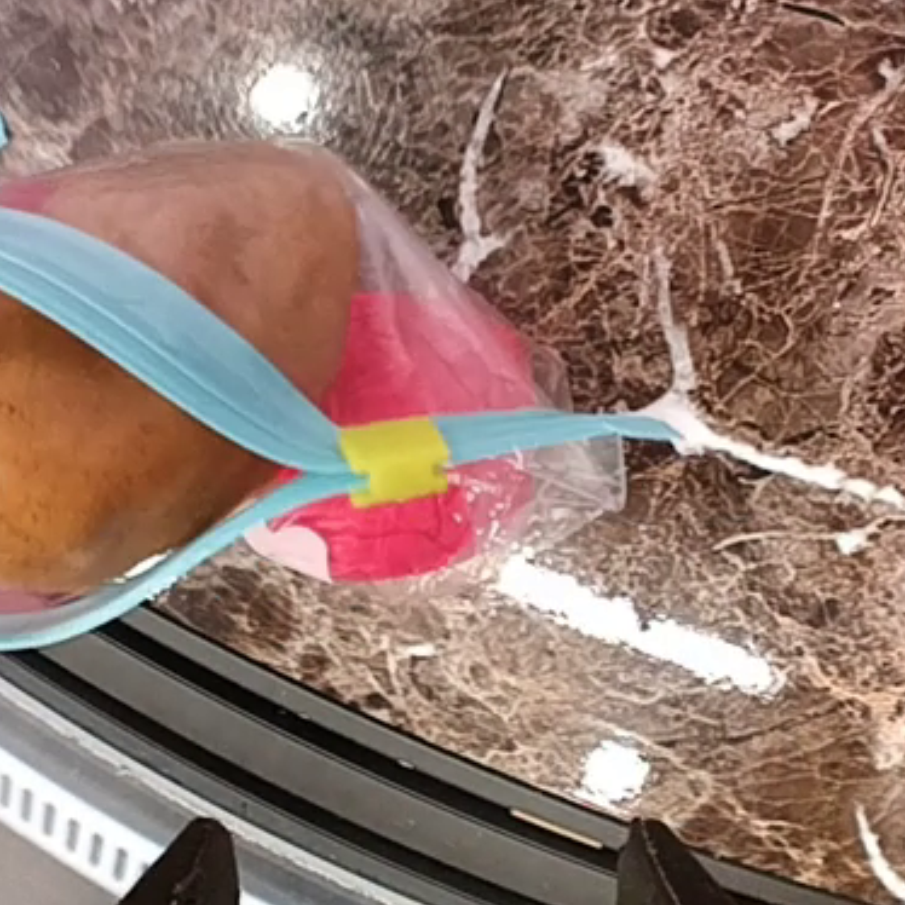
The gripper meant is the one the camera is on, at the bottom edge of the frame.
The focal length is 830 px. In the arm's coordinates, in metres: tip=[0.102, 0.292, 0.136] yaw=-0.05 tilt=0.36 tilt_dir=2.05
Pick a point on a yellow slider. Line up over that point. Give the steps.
Yellow slider: at (395, 456)
Where the gripper would land: (520, 572)
Gap right in the picture ≈ -0.010 m
Gap up in the picture ≈ 0.046 m
Picture right, in the arm's axes = (cos(yaw), sin(yaw)) = (cos(-0.05), sin(-0.05)) = (0.999, -0.050)
Picture up, in the arm's axes = (-sin(yaw), cos(yaw)) = (0.050, 0.999)
Move = gap right × picture right + gap up × picture up = -0.010 × (0.999, -0.050) + 0.046 × (0.050, 0.999) = (-0.008, 0.046) m
Goal = tip + move = (0.102, 0.292) + (-0.008, 0.046) = (0.094, 0.338) m
Distance to move = √((-0.008)² + 0.046²) = 0.047 m
Lined up before the move (within 0.02 m)? 0.047 ≥ 0.02, so no
